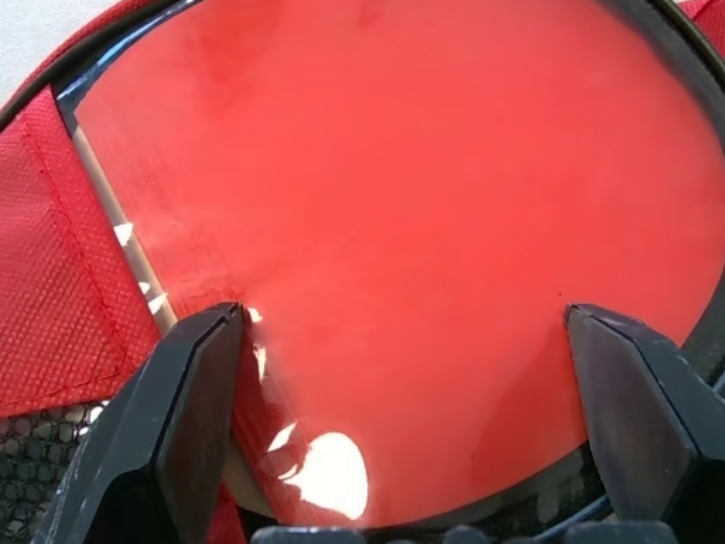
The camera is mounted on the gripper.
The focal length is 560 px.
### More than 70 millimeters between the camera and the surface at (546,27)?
Yes

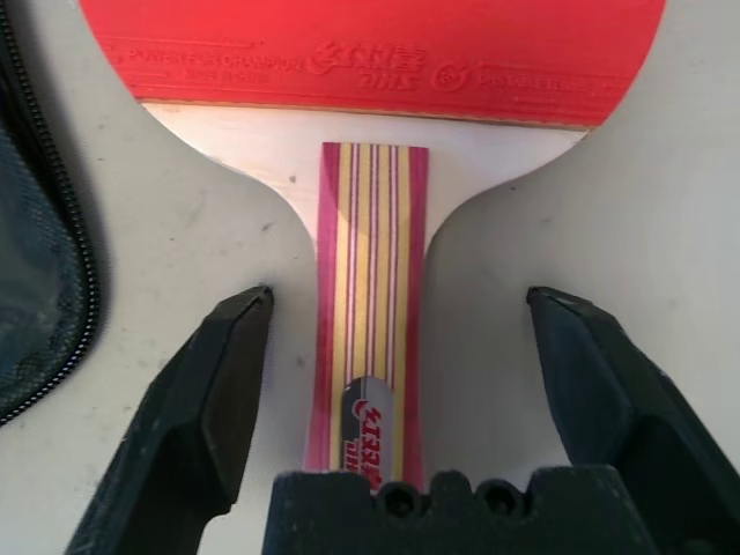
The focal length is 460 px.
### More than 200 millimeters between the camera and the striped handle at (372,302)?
No

